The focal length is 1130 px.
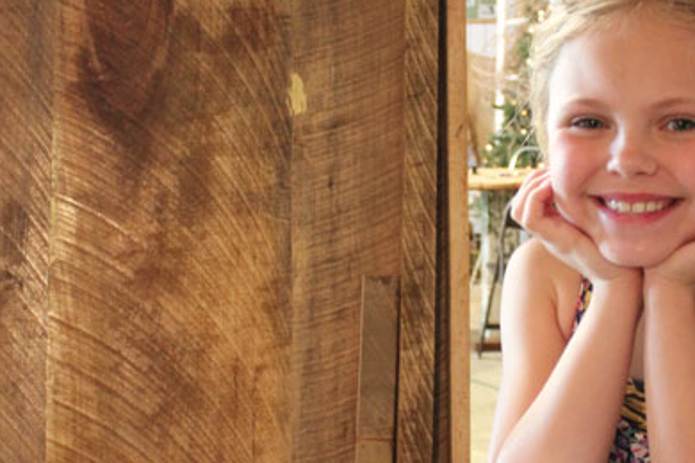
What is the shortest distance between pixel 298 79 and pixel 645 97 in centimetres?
45

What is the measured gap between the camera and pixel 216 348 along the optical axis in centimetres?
142

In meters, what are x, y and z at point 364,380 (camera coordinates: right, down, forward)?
(0.02, 0.19, 1.42)

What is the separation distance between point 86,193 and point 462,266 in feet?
1.55

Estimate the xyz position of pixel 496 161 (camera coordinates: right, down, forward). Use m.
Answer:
(0.92, -0.44, 6.92)

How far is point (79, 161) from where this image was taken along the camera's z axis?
55.4 inches

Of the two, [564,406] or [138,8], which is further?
[138,8]

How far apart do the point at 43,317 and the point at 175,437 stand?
0.71 feet

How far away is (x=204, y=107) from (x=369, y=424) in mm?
448

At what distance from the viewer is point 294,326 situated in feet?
4.68

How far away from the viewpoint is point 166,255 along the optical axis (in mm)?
1417

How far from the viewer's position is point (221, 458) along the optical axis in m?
1.43

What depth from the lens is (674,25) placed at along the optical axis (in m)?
1.25

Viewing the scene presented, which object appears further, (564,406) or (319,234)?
(319,234)

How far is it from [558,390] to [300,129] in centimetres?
47

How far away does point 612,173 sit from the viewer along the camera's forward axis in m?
1.21

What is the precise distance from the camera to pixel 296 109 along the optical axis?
1.42 m

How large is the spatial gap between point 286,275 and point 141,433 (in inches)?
10.2

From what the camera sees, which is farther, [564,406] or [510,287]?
[510,287]

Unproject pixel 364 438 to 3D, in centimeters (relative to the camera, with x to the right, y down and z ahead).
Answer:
(2, 26, 141)

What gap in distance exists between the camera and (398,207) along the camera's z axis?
56.7 inches
